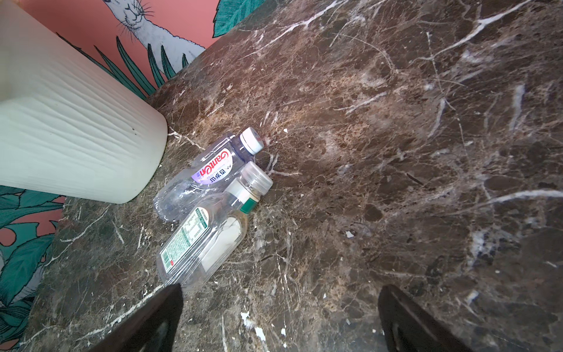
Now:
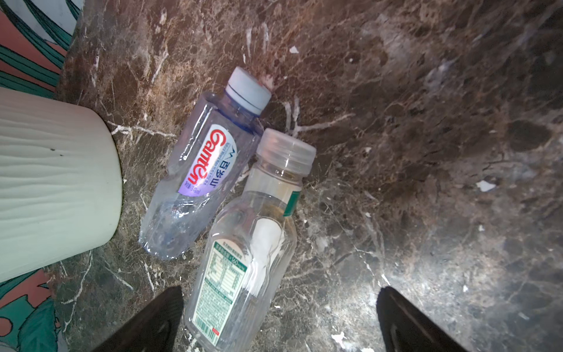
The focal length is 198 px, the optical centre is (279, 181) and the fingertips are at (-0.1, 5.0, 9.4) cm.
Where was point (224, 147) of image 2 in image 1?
[226, 162]
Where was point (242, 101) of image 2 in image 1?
[245, 143]
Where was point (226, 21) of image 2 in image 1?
[260, 102]
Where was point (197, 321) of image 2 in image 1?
[164, 254]
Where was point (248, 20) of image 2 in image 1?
[270, 107]
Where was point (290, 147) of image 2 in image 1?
[257, 174]
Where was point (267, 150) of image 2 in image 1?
[245, 171]
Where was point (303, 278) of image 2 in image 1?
[240, 265]
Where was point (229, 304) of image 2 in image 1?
[187, 246]
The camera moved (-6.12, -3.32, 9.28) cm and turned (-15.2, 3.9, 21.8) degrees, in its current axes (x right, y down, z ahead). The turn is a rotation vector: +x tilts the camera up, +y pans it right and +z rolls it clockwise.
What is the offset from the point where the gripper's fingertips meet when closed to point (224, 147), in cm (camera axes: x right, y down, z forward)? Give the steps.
Same point in image 1: (226, 162)
Lens distortion: small
Without the rotation = (226, 162) rotated by (15.2, -3.9, -21.8) degrees = (195, 133)
Parallax in x = 195 - 224 = -29 px
Pixels from centre = 195 - 279 = -84 px
Depth = (focal length * move right - pixels from centre * move ahead) / parallax = (198 * (-6.12) - (-84) * 9.28) / (-29) = (-1211.76 - (-779.52)) / (-29) = -432.24 / (-29) = 14.9 cm
Right of the camera = (x - centre x) * depth / focal length = (224 - 279) * 14.9 / 198 = -4.1 cm
Down from the camera = (y - centre y) * depth / focal length = (147 - 181) * 14.9 / 198 = -2.6 cm
From the fingertips = (right, down, depth) - fingertips = (-4.1, -2.6, 14.9) - (-0.1, 5.0, 9.4) = (-4.0, -7.6, 5.5) cm
Would the fingertips close on that exact spot? no
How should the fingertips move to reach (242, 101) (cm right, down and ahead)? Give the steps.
Same point in image 1: (245, 143)
Lens distortion: small
Without the rotation = (245, 143) rotated by (15.2, -3.9, -21.8) degrees = (204, 105)
Parallax in x = 204 - 242 = -38 px
Pixels from centre = 204 - 279 = -75 px
Depth = (focal length * move right - pixels from centre * move ahead) / parallax = (198 * (-6.12) - (-75) * 9.28) / (-38) = (-1211.76 - (-696)) / (-38) = -515.76 / (-38) = 13.6 cm
Right of the camera ≈ -2.5 cm
Down from the camera ≈ -5.1 cm
From the fingertips = (right, down, depth) - fingertips = (-2.5, -5.1, 13.6) - (-0.1, 5.0, 9.4) = (-2.4, -10.1, 4.2) cm
Would the fingertips close on that exact spot? no
